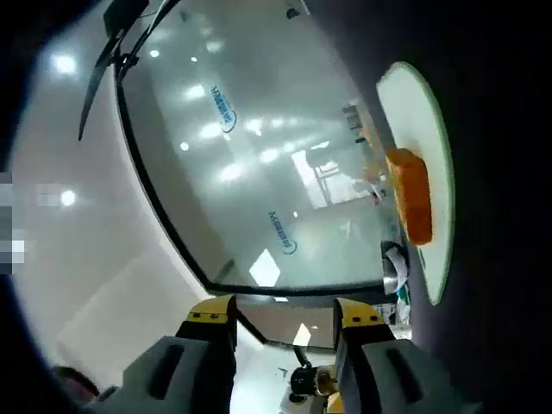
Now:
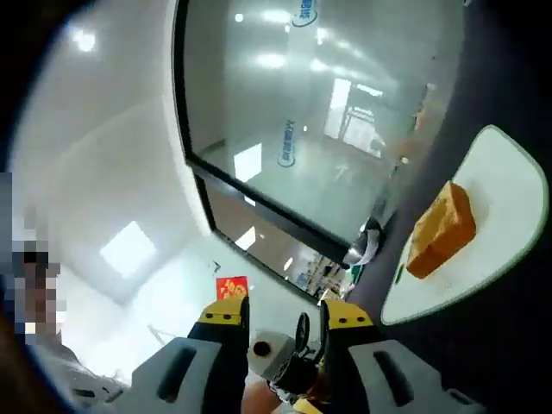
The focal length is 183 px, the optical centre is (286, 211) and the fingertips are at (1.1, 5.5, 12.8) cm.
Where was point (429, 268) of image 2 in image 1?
[426, 227]
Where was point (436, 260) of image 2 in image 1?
[425, 215]
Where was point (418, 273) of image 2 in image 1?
[423, 238]
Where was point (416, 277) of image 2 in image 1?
[426, 243]
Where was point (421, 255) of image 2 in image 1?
[408, 224]
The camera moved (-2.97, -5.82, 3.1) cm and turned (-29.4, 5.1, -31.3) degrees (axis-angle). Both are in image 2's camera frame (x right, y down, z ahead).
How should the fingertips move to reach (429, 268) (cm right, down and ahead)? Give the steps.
Match in image 1: (426, 227)
Lens distortion: noticeable, but triangulation still works here
Without the rotation = (426, 227) rotated by (29.4, -5.1, 31.3) degrees = (399, 200)
Disparity in y = 200 - 268 = -68 px
Pixels from centre = 200 - 211 = -11 px
Depth = (focal length * move down - pixels from centre * move ahead) / disparity = (183 * (-5.82) - (-11) * 3.1) / (-68) = (-1065.06 - (-34.1)) / (-68) = -1030.96 / (-68) = 15.2 cm
Right of the camera ≈ 16.1 cm
Down from the camera ≈ 6.4 cm
From the fingertips = (right, down, depth) - fingertips = (16.1, 6.4, 15.2) - (1.1, 5.5, 12.8) = (15.0, 0.9, 2.4) cm
Between the fingers? no
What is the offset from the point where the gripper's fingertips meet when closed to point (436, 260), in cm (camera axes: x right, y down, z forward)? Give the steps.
Match in image 1: (425, 215)
Lens distortion: noticeable, but triangulation still works here
Without the rotation = (425, 215) rotated by (29.4, -5.1, 31.3) degrees = (407, 191)
Disparity in y = 191 - 260 = -69 px
Pixels from centre = 191 - 211 = -20 px
Depth = (focal length * move down - pixels from centre * move ahead) / disparity = (183 * (-5.82) - (-20) * 3.1) / (-69) = (-1065.06 - (-62)) / (-69) = -1003.06 / (-69) = 14.5 cm
Right of the camera ≈ 16.6 cm
Down from the camera ≈ 5.4 cm
From the fingertips = (right, down, depth) - fingertips = (16.6, 5.4, 14.5) - (1.1, 5.5, 12.8) = (15.5, -0.1, 1.7) cm
Between the fingers? no
